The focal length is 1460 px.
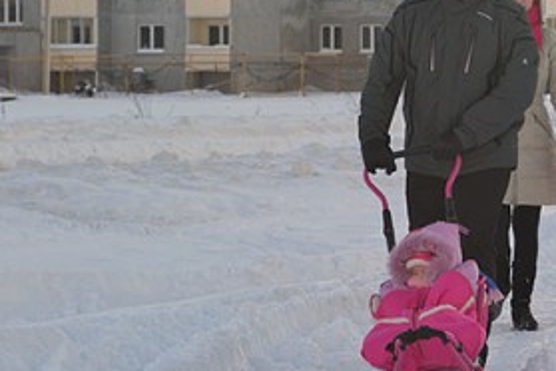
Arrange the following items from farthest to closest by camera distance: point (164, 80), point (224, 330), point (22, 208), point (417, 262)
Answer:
point (164, 80), point (22, 208), point (224, 330), point (417, 262)

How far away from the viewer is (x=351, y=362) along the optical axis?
24.0 ft

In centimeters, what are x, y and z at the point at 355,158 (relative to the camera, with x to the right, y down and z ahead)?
(111, -38, 2081)

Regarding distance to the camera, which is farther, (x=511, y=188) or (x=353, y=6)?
(x=353, y=6)

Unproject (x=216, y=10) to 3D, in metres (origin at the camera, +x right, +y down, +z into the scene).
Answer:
(-2.84, -8.02, 67.05)

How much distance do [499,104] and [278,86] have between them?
61.1m

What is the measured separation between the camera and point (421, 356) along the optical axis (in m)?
5.78

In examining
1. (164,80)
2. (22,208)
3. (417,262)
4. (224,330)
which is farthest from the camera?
(164,80)

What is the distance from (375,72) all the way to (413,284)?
1.10 m

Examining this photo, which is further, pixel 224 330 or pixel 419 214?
pixel 224 330

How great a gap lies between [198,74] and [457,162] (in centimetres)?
6123

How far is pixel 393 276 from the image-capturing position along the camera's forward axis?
592cm

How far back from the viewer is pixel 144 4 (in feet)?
225

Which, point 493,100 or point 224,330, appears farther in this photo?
point 224,330

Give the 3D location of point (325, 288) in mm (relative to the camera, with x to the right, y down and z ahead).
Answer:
(305, 652, 9304)

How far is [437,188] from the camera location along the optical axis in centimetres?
648

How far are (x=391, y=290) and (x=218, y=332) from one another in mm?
1970

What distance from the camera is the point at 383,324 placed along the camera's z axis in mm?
5858

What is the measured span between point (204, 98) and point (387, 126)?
51.6 m

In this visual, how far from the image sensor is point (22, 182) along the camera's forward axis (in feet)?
53.9

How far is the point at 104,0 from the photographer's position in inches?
2702

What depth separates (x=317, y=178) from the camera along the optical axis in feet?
60.9

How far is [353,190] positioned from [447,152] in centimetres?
1136
